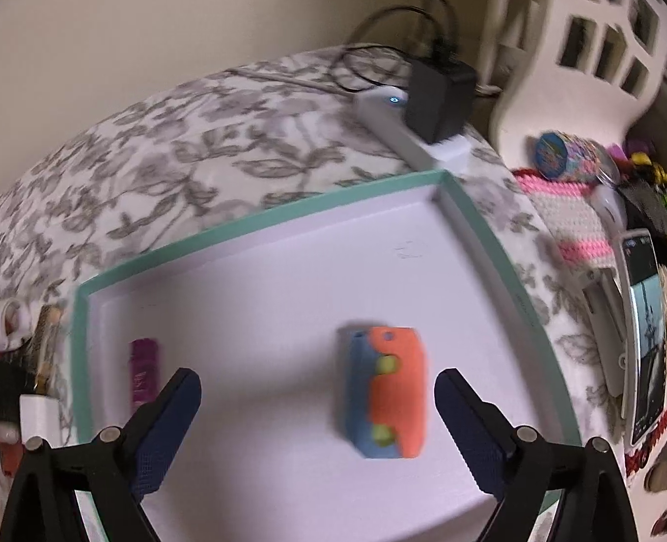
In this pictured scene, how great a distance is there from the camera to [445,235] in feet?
0.679

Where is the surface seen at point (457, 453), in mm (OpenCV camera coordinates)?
(73, 104, 140)

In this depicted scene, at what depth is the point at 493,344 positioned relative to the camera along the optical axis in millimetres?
170

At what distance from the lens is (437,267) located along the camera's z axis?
0.641ft

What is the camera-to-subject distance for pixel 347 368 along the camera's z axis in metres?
0.166

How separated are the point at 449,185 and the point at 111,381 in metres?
0.281

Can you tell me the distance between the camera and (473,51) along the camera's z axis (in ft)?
1.114

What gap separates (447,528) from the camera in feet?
0.387

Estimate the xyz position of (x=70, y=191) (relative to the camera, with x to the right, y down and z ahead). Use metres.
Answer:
(-0.323, -0.106, 0.258)

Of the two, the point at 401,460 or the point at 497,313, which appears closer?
the point at 401,460

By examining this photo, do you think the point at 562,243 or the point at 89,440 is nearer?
the point at 89,440

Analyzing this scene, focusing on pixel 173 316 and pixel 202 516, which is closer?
pixel 202 516

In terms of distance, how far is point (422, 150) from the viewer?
0.219 metres

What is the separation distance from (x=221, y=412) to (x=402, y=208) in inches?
7.30

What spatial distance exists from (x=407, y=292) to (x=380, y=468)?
10.8 cm

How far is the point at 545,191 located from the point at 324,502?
33.2 cm

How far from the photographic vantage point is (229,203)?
0.229m

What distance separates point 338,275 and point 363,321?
0.113 feet

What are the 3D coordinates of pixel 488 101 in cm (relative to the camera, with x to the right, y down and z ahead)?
(20.0, -21.7, 30.2)

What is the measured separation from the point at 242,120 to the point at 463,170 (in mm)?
225

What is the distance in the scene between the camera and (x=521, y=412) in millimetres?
148
